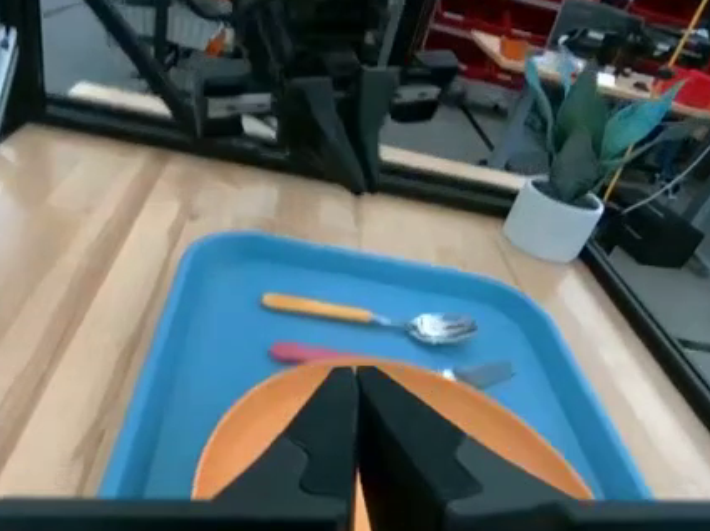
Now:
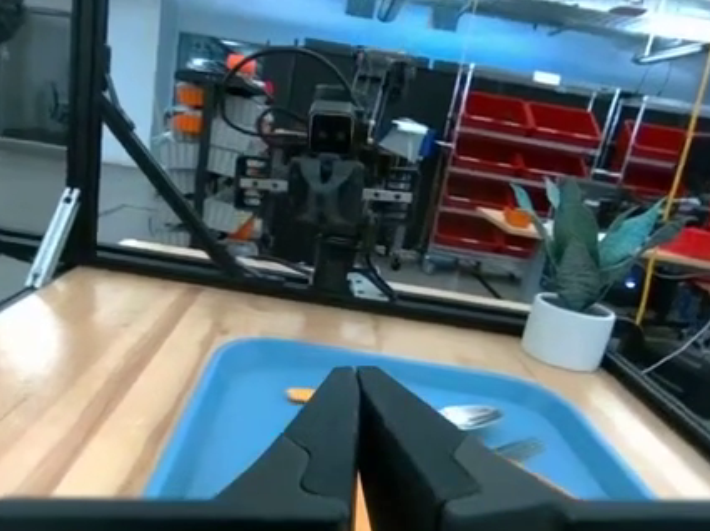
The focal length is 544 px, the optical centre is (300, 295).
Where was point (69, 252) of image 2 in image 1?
[13, 108]
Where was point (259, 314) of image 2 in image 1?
[232, 191]
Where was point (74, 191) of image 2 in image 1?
[10, 31]
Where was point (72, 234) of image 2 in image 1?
[15, 86]
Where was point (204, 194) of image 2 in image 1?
[168, 2]
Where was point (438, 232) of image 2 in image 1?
[426, 51]
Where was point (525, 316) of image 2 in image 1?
[512, 197]
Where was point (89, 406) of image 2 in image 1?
[53, 320]
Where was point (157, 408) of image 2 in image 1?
[126, 320]
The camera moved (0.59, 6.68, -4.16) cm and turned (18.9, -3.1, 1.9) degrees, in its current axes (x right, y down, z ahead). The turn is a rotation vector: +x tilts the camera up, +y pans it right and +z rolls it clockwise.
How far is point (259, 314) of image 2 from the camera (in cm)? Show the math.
Match in image 1: (232, 191)
Lens distortion: small
Corrected for the turn = (232, 191) rotated by (-18.9, 3.1, -1.9) degrees = (262, 374)
Parallax in y = 374 - 314 = 60 px
Pixels from centre = 374 - 295 = 79 px
Depth = (focal length * move down - pixels from centre * move ahead) / parallax = (544 * 6.68 - 79 * (-4.16)) / 60 = (3633.92 - (-328.64)) / 60 = 3962.56 / 60 = 66.0 cm
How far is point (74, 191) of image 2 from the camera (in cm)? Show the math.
Match in image 1: (10, 31)
Lens distortion: small
Corrected for the turn = (10, 31) rotated by (-18.9, 3.1, -1.9) degrees = (66, 240)
Parallax in y = 240 - 191 = 49 px
Pixels from centre = 240 - 295 = -55 px
Depth = (focal length * move down - pixels from centre * move ahead) / parallax = (544 * 6.68 - (-55) * (-4.16)) / 49 = (3633.92 - 228.8) / 49 = 3405.12 / 49 = 69.5 cm
